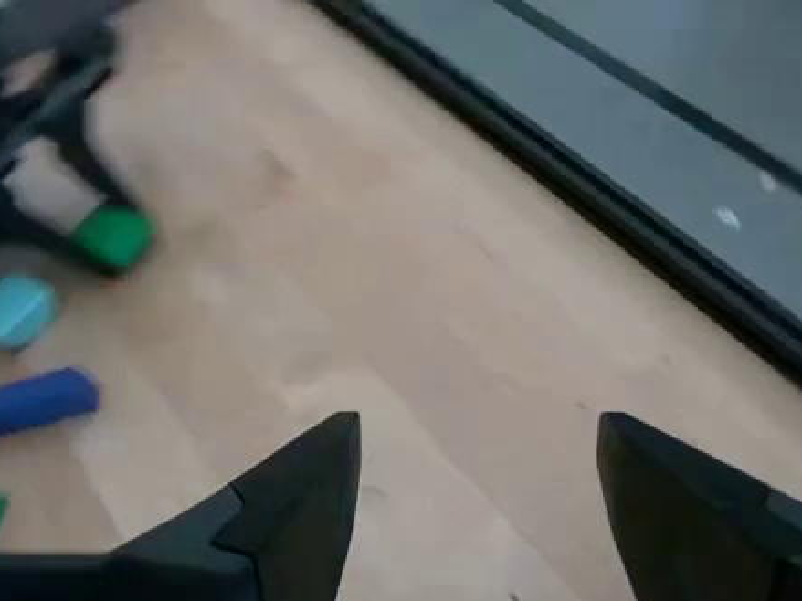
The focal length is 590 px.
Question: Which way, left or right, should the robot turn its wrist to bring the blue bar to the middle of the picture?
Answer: left

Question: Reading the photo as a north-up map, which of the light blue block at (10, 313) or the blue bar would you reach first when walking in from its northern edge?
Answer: the light blue block

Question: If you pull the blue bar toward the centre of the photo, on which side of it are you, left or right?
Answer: right

